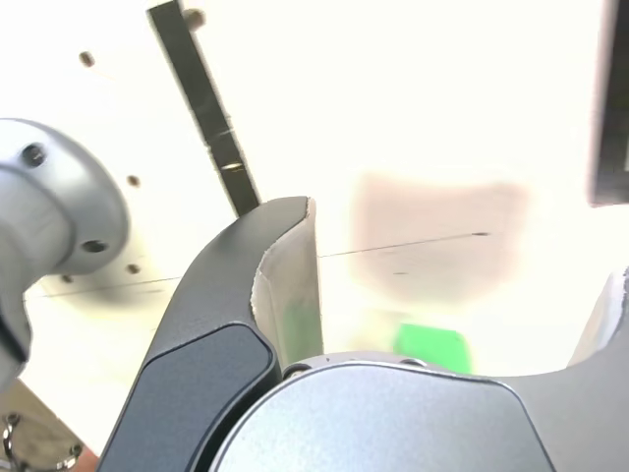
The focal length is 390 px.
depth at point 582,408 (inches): 2.1
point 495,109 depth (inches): 7.1
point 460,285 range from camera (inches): 9.3
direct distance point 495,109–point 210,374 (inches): 6.9
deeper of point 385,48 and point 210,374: point 385,48
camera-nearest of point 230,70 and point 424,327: point 230,70
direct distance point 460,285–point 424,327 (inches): 1.6
